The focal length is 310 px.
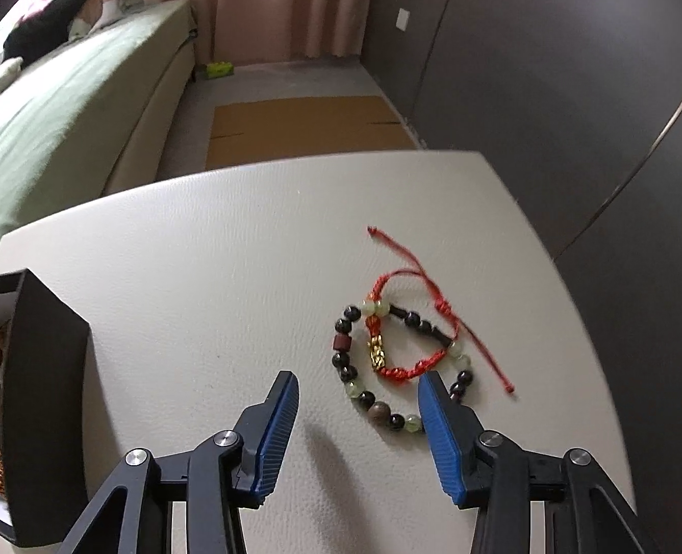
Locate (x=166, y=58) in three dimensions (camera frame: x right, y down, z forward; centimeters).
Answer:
(-52.3, -65.3, 65.4)

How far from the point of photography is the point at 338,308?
151 mm

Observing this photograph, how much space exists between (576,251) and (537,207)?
131 mm

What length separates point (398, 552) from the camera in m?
0.092

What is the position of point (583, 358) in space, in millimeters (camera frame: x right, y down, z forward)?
(146, 47, 144)

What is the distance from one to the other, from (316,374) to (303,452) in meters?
0.035

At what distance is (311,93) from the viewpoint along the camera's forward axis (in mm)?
1104

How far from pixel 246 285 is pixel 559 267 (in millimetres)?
594

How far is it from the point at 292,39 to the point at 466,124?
0.965m

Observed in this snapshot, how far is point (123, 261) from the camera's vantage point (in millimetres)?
153

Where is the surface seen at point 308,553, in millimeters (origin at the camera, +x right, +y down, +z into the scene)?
(-15, 112, 90)

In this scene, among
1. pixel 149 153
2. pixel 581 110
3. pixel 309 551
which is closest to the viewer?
pixel 309 551

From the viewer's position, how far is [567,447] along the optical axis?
4.60 inches

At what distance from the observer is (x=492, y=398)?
0.132m

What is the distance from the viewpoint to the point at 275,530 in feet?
0.312

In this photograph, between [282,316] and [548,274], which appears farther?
[548,274]

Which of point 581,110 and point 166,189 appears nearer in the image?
point 166,189

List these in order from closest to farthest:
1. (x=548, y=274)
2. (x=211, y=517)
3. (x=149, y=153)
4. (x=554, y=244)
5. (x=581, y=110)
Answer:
(x=211, y=517) → (x=548, y=274) → (x=581, y=110) → (x=554, y=244) → (x=149, y=153)

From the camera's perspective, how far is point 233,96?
1.069 m

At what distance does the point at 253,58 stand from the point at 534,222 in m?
1.376

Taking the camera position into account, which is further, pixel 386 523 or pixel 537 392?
pixel 537 392

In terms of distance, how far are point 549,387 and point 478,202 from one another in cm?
13.0

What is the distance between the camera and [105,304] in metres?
0.138
